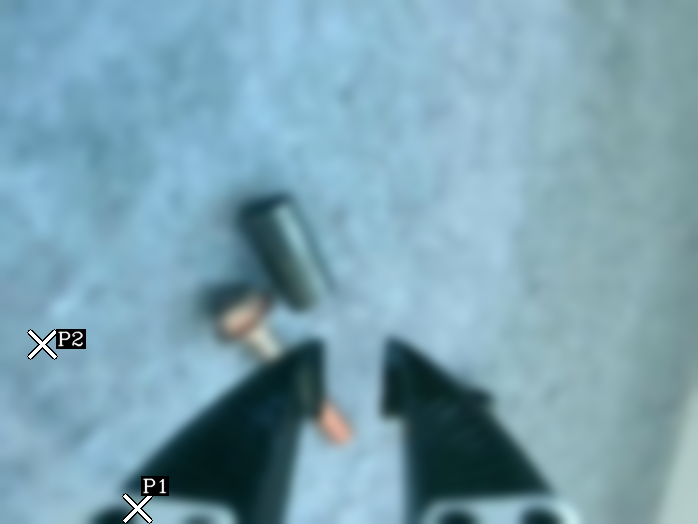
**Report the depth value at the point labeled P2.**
13.0 cm

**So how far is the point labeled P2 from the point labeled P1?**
7.7 cm

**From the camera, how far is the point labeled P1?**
7.2 cm

